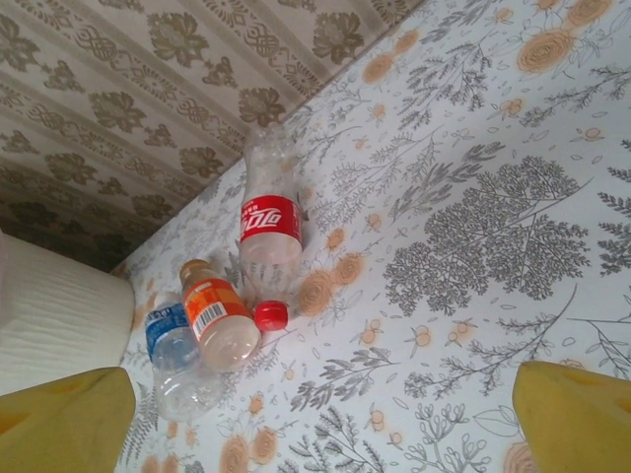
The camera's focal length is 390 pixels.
### I need to line up with the orange label @ <211, 301>. How far sideways? Answer in millimetres.
Something like 105 mm to the left.

### The orange-labelled bottle @ <227, 332> left of the gripper?
yes

### Camera view: the red cap @ <270, 312> left or right of the gripper?
Left, that's it.

### how far forward must the claw go to be level with the orange-labelled bottle @ <227, 332>
Answer in millimetres.
216 mm along the approach axis.

### How far does the hand need to go straight ahead to be even with the red cap @ <270, 312>? Answer in millimetres.
About 210 mm, forward only.

